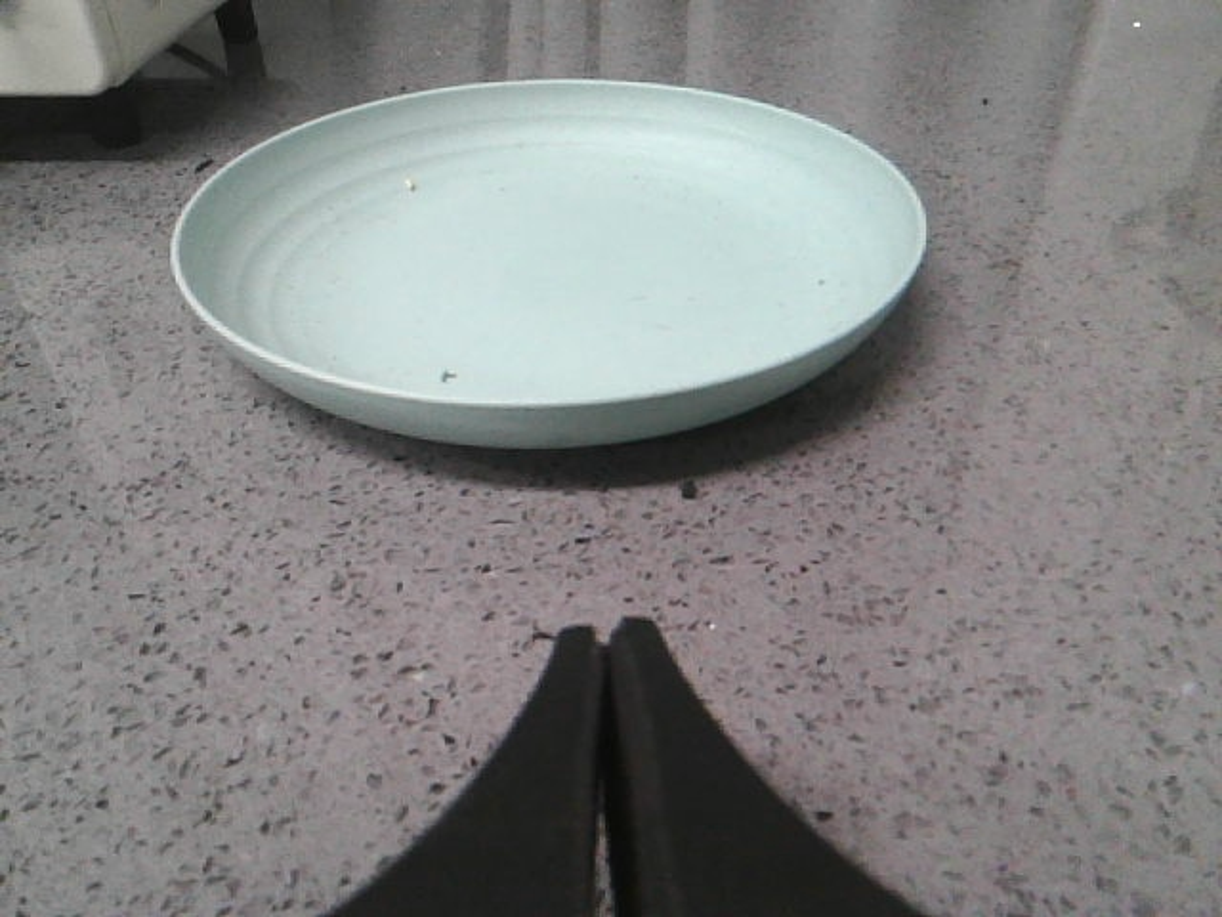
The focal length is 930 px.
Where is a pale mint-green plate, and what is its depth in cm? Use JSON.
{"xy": [569, 262], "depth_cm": 28.2}
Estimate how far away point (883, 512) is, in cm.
20.0
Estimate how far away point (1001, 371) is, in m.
0.241
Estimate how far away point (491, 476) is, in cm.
21.0
